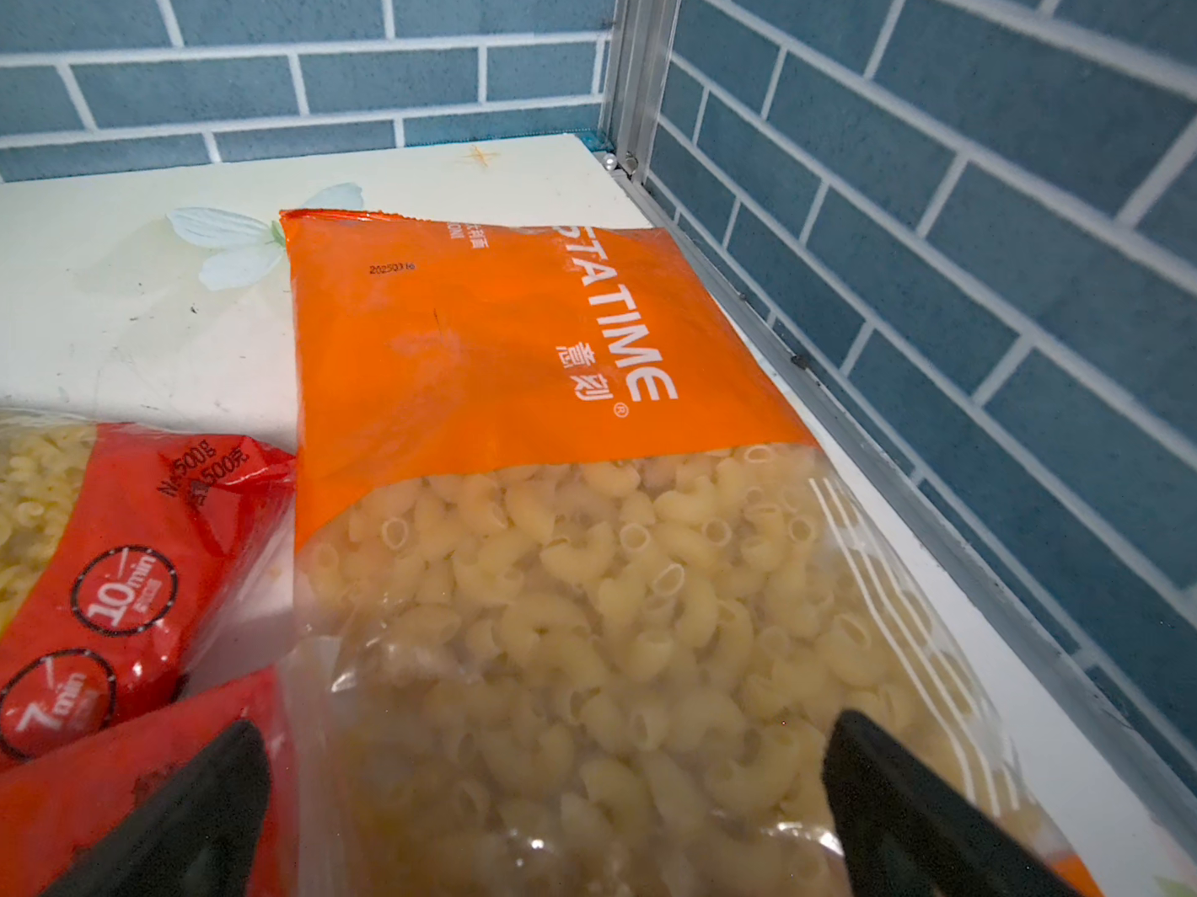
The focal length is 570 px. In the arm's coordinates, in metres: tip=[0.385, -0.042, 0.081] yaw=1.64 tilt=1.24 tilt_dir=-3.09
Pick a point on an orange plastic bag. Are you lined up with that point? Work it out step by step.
Orange plastic bag: pixel (609, 588)
Where the gripper would land, going straight down: (521, 799)
Gap right in the picture ≈ 0.021 m
Gap up in the picture ≈ 0.040 m
Picture right, in the arm's axes = (cos(yaw), sin(yaw)) = (cos(1.64), sin(1.64)) = (-0.069, 0.998)
Picture up, in the arm's axes = (-sin(yaw), cos(yaw)) = (-0.998, -0.069)
Move = gap right × picture right + gap up × picture up = 0.021 × (-0.069, 0.998) + 0.040 × (-0.998, -0.069) = (-0.041, 0.018) m
Goal = tip + move = (0.385, -0.042) + (-0.041, 0.018) = (0.344, -0.024) m
Distance to move = √((-0.041)² + 0.018²) = 0.045 m
Lined up (within 0.02 m)? 0.045 ≥ 0.02, so no
